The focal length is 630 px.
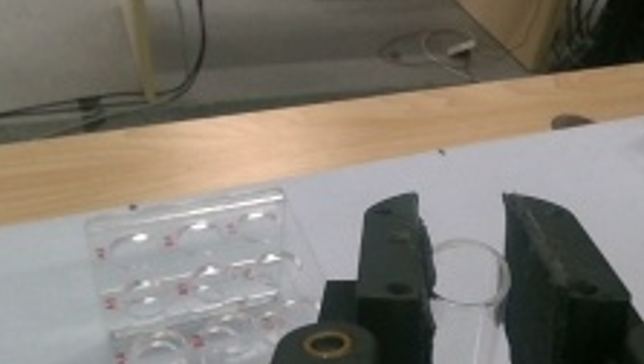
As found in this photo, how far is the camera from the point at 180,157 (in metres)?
0.432

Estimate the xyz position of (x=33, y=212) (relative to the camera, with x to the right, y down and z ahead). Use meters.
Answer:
(-0.164, 0.018, 0.382)

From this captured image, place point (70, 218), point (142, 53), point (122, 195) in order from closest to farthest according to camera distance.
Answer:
point (70, 218) → point (122, 195) → point (142, 53)

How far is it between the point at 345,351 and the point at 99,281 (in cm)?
17.8

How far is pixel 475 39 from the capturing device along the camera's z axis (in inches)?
83.18

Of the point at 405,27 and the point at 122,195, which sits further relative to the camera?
the point at 405,27

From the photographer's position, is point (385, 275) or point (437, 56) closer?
point (385, 275)

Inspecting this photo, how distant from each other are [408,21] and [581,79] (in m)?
1.653

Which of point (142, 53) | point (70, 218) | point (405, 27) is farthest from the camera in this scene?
point (405, 27)

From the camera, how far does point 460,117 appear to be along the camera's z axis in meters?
0.502

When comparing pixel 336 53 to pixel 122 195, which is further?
pixel 336 53

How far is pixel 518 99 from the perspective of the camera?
20.80 inches

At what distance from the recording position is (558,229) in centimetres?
9.3

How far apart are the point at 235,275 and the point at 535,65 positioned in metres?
1.888

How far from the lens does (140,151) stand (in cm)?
43.3

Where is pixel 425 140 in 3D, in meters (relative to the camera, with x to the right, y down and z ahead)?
(0.079, -0.031, 0.472)

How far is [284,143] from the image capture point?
1.492 feet

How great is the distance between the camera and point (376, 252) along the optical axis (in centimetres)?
9.2

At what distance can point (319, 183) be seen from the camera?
0.389m

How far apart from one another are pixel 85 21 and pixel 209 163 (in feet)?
5.601

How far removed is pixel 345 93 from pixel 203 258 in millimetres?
1550

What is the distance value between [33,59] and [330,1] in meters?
0.949

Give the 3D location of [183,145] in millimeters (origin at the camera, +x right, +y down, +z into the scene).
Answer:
(-92, -23, 442)
